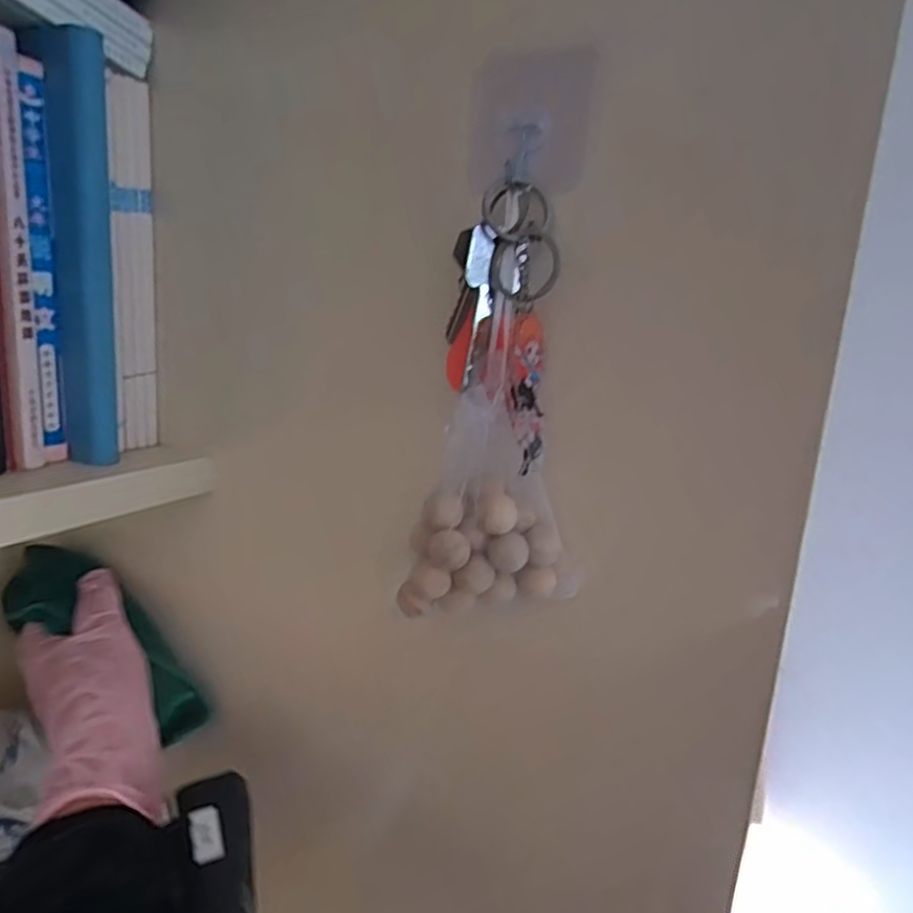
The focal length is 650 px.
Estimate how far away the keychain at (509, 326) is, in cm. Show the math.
Endpoints: (544, 195), (518, 474)
Real size ≈ 12.1 cm
Size in the image = √((544 - 518)² + (474 - 195)²) = 280 px
Distance = focal length · real size / size in the image = 650 · 12.1 / 280 = 28.1 cm
